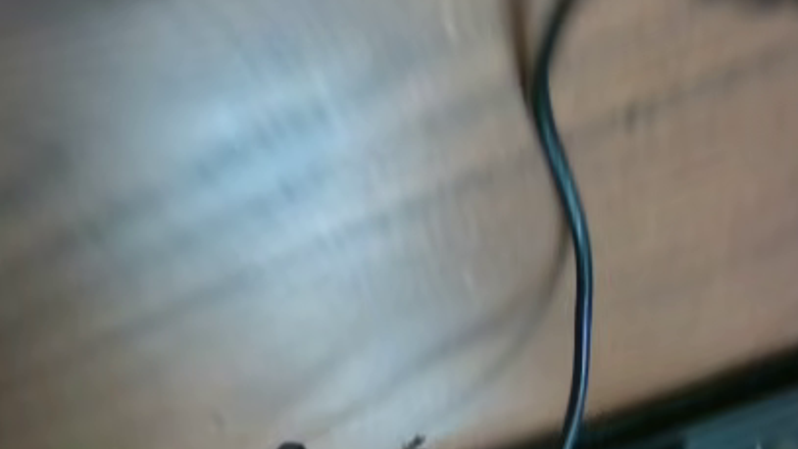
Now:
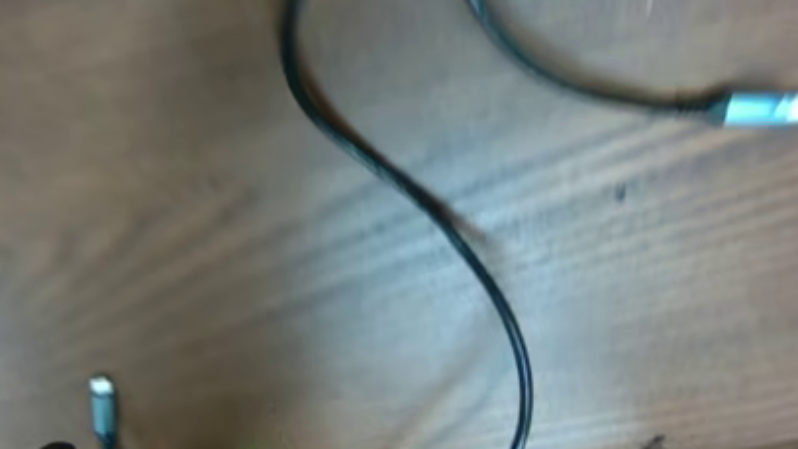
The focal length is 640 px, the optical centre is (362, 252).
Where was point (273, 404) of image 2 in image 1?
out of view
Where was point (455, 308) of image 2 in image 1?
[397, 292]
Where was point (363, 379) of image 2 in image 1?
[257, 396]
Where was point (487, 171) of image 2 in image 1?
[466, 92]
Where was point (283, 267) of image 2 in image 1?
[125, 268]
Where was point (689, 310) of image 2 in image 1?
[666, 254]
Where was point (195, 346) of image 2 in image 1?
out of view
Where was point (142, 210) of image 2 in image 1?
out of view
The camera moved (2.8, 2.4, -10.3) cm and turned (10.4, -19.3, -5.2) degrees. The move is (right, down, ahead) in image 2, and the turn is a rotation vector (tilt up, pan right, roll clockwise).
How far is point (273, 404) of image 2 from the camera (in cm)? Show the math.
Match in image 1: out of view, so can't triangulate
Depth by eye ≈ 30.7 cm
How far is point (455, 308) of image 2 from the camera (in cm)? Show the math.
Match in image 1: (397, 292)
Lens distortion: small
Without the rotation = (397, 292) rotated by (-10.4, 19.3, 5.2) degrees = (621, 434)
Shift in x = 621 − 455 = 166 px
Pixels from centre = 621 − 362 = 259 px
Depth = (focal length × move right − pixels from centre × move ahead) / shift = (640 × 2.8 − 259 × (-10.3)) / 166 = (1792 − (-2667.7)) / 166 = 4459.7 / 166 = 26.9 cm
